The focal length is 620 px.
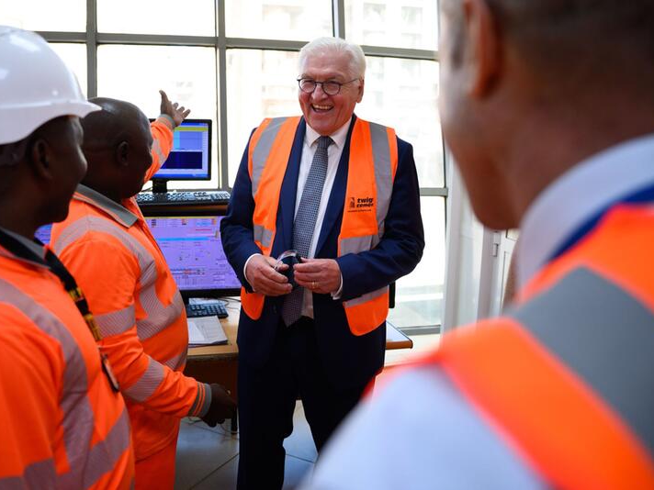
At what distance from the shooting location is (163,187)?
3387 millimetres

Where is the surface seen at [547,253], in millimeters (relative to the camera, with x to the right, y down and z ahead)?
(143, 6, 410)

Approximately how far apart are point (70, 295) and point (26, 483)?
36cm

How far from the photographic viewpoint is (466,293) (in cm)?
439

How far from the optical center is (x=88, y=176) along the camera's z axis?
1.61 m

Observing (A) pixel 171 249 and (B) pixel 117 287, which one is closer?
(B) pixel 117 287

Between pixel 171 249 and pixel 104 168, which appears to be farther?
pixel 171 249

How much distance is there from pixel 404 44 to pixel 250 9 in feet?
4.27

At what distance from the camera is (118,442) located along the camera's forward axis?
46.0 inches

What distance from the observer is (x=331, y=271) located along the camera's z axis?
200cm

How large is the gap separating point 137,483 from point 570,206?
5.21ft

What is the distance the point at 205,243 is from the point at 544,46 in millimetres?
2454

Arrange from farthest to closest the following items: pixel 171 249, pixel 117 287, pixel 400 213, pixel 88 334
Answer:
pixel 171 249
pixel 400 213
pixel 117 287
pixel 88 334

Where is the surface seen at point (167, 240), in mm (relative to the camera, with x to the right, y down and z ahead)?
(-705, -18, 2740)

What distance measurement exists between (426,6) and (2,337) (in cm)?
508

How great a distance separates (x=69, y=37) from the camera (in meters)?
4.56

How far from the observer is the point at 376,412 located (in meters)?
0.33

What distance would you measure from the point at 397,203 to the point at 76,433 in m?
1.42

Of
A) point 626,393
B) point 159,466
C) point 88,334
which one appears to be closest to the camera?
point 626,393

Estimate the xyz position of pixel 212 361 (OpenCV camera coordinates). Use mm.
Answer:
(-503, 515, 2730)

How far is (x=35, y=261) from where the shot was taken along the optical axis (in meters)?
1.06

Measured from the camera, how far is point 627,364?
316mm

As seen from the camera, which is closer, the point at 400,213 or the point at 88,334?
the point at 88,334
